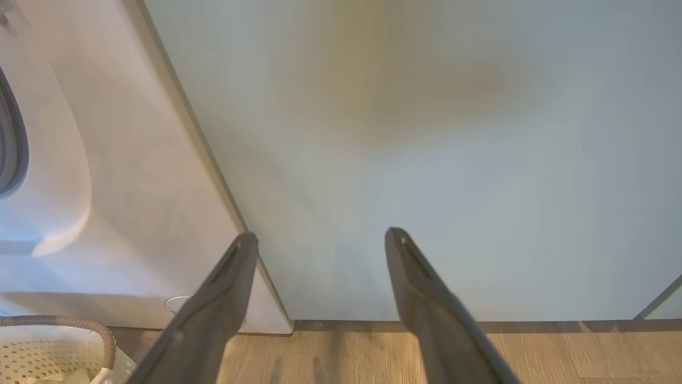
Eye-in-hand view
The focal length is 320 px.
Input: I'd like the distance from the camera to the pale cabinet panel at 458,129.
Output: Approx. 8.1 inches.
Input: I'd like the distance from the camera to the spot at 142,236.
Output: Approx. 11.4 inches.
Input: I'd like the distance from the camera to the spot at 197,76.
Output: Approx. 7.2 inches.
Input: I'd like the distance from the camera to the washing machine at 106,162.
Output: Approx. 8.9 inches.
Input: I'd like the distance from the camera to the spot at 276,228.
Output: Approx. 10.9 inches.
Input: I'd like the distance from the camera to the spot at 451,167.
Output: Approx. 8.9 inches.
